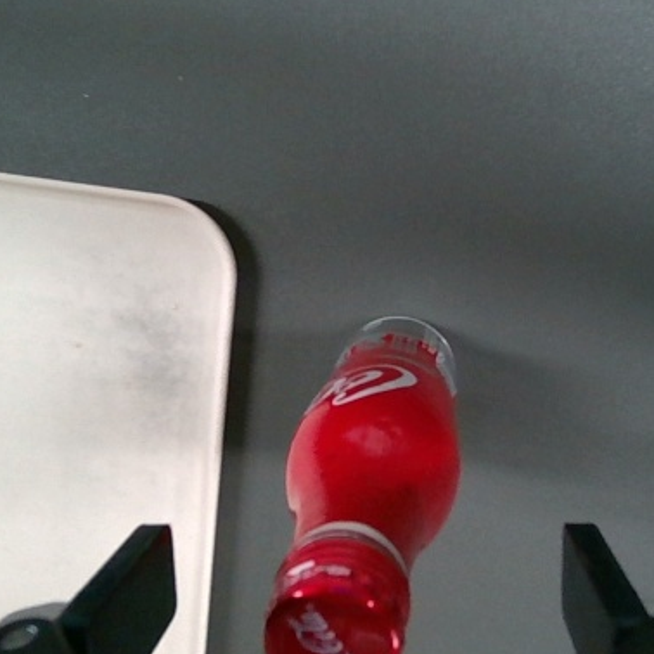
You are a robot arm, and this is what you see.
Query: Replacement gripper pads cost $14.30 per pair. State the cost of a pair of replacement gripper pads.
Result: A pair of replacement gripper pads costs $14.30.
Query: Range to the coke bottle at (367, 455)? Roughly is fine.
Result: 17 cm
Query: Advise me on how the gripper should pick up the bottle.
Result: Centre the jaws on either side of the bottle and close them gently so it doesn't tip over or get crushed.
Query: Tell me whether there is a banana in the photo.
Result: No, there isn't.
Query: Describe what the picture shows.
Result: A red Coca-Cola bottle stands on a grey surface beside a pale, round-cornered tray, with two dark gripper fingers at the lower edge of the view.
